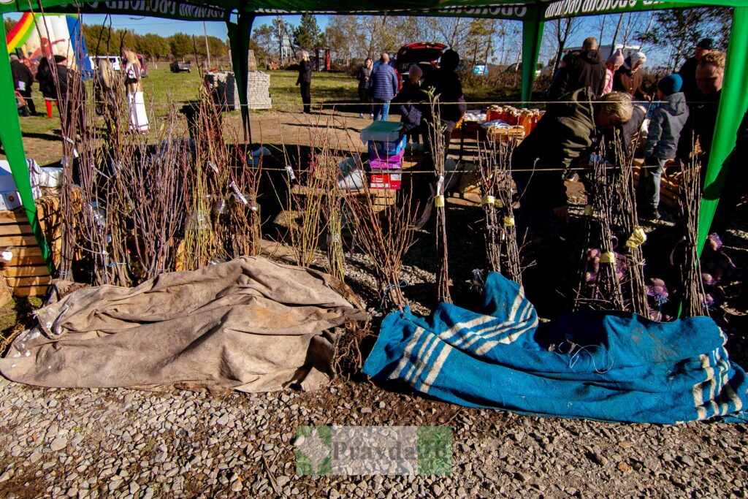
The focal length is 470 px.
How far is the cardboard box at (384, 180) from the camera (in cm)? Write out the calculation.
Opposite edges: (367, 179), (401, 180)
Physical size ≈ 29.3 cm
Apparent size = √((401 − 367)² + (180 − 179)²) = 34 px
Distance from the camera = focal length × physical size / apparent size = 470 × 29.3 / 34 = 405.0 cm
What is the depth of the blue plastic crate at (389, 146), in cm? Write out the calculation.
Opposite edges: (367, 151), (406, 145)
Physical size ≈ 36.6 cm
Apparent size = √((406 − 367)² + (151 − 145)²) = 39 px
Distance from the camera = focal length × physical size / apparent size = 470 × 36.6 / 39 = 441.1 cm
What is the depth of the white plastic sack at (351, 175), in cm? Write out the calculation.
Opposite edges: (353, 154), (353, 191)
Physical size ≈ 28.5 cm
Apparent size = 191 − 154 = 37 px
Distance from the camera = focal length × physical size / apparent size = 470 × 28.5 / 37 = 362.0 cm
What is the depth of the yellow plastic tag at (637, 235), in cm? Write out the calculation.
Opposite edges: (642, 227), (629, 248)
Physical size ≈ 14.6 cm
Apparent size = √((642 − 629)² + (248 − 227)²) = 25 px
Distance from the camera = focal length × physical size / apparent size = 470 × 14.6 / 25 = 274.5 cm
